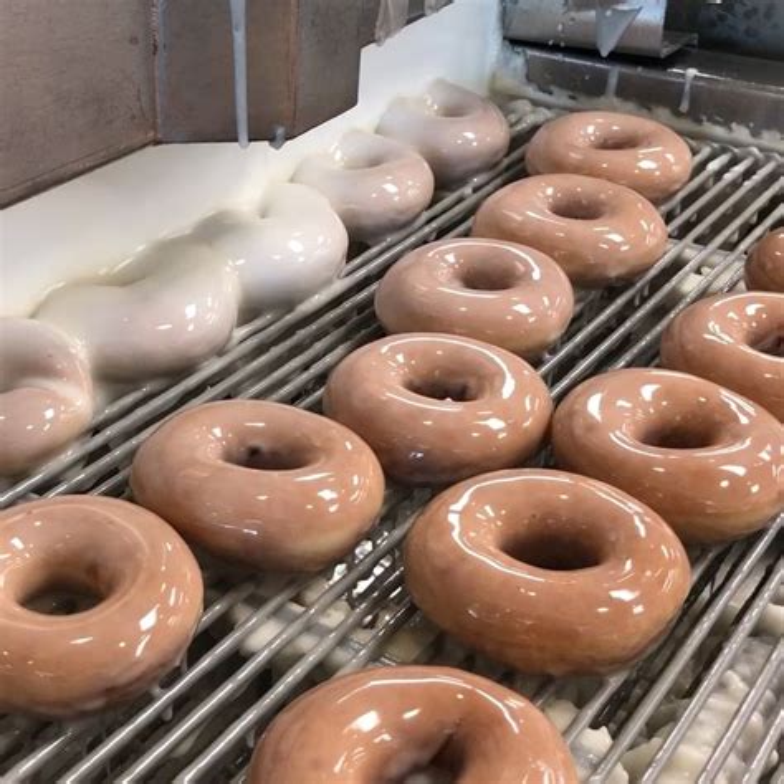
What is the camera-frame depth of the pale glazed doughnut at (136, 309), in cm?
37.6
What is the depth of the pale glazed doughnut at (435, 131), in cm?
52.1
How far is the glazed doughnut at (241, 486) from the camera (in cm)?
31.2
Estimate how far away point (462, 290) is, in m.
0.41
